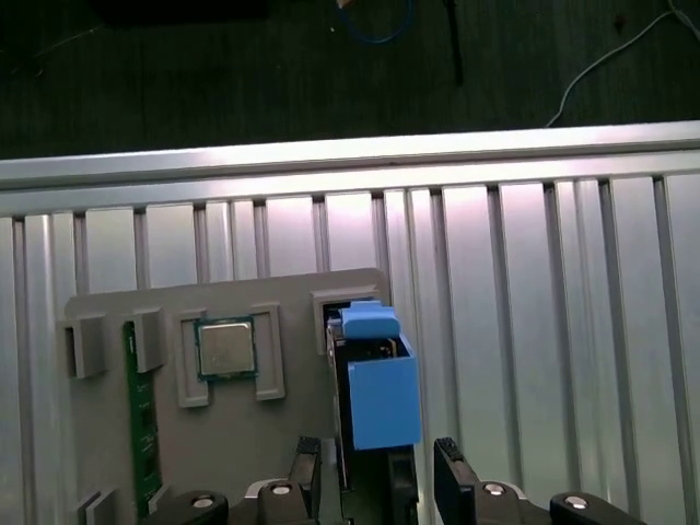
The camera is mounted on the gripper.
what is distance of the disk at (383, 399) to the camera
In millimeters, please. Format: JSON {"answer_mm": 129}
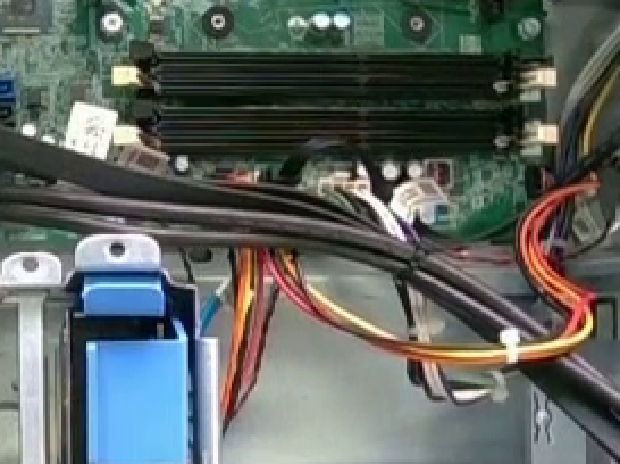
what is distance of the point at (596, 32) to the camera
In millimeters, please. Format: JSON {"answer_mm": 379}
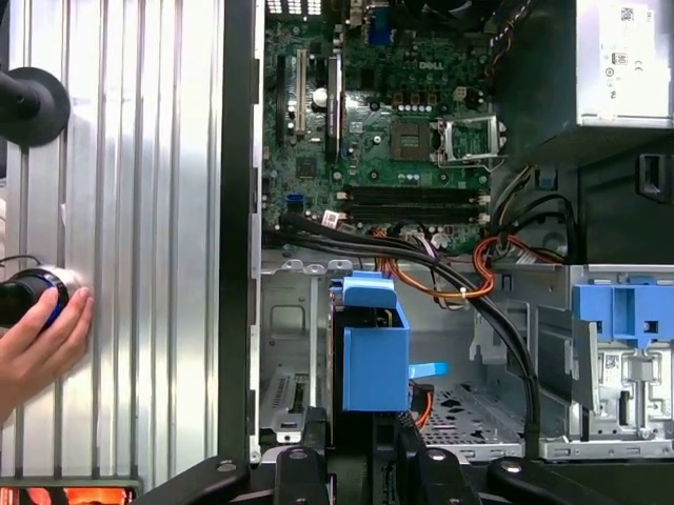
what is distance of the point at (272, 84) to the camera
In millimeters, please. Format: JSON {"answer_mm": 436}
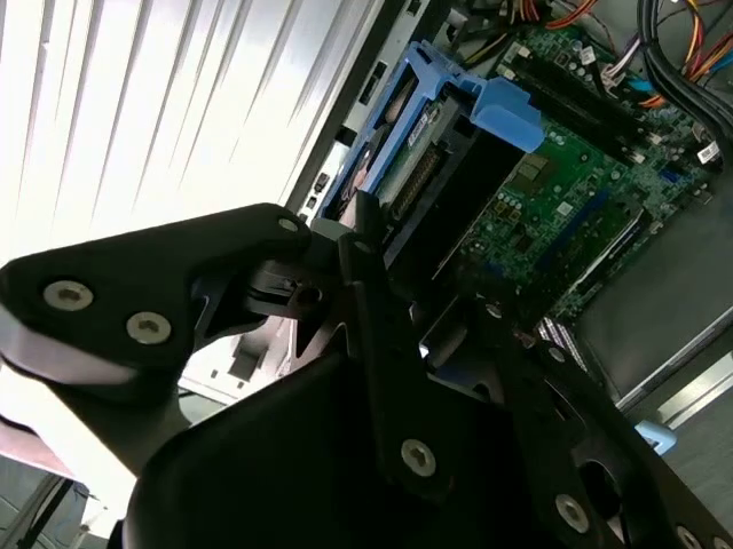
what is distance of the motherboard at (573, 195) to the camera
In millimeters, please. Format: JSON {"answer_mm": 457}
